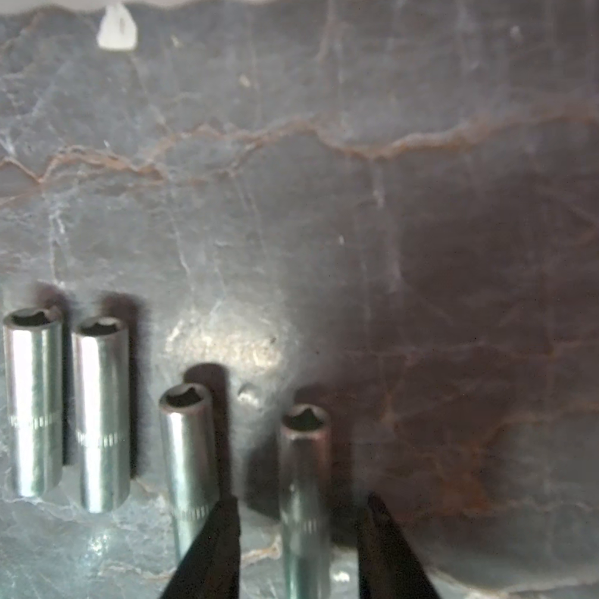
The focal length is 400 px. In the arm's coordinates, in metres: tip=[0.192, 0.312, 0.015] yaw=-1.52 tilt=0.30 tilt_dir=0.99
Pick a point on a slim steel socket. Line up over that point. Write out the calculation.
Slim steel socket: pixel (306, 459)
Going straight down, the gripper lands at: (295, 526)
Gap right in the image ≈ 0.003 m
Gap up in the image ≈ 0.020 m
Image right, in the arm's axes = (cos(yaw), sin(yaw)) = (cos(-1.52), sin(-1.52)) = (0.051, -0.999)
Image up, in the arm's axes = (-sin(yaw), cos(yaw)) = (0.999, 0.051)
Move = gap right * image right + gap up * image up = 0.003 * (0.051, -0.999) + 0.020 * (0.999, 0.051) = (0.020, -0.002) m
Target = tip + move = (0.192, 0.312) + (0.020, -0.002) = (0.212, 0.310) m
Length of the move = sqrt(0.020^2 + (-0.002)^2) = 0.02010 m
Lined up before the move (within 0.02 m)? 0.02010 >= 0.02, so no
